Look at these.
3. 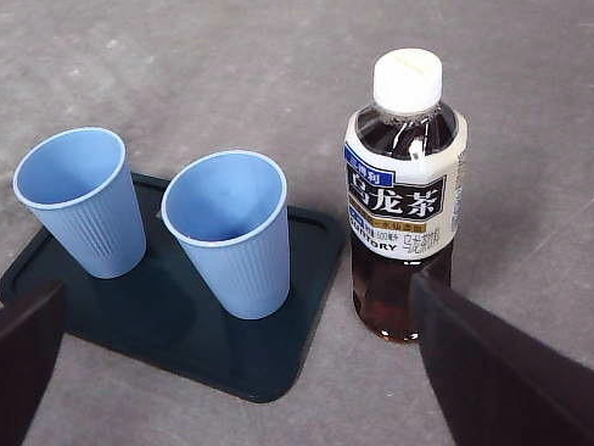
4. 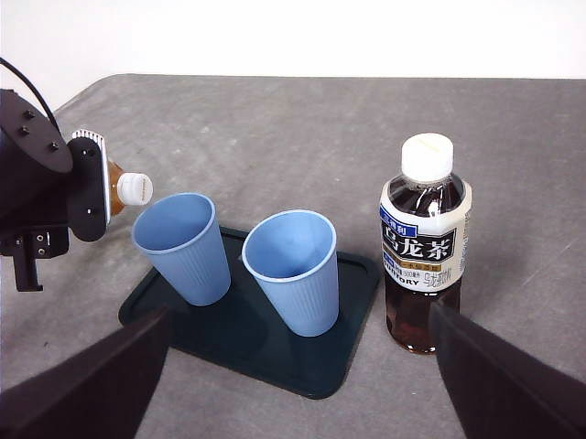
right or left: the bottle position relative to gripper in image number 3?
right
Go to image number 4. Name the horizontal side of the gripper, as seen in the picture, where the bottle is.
right
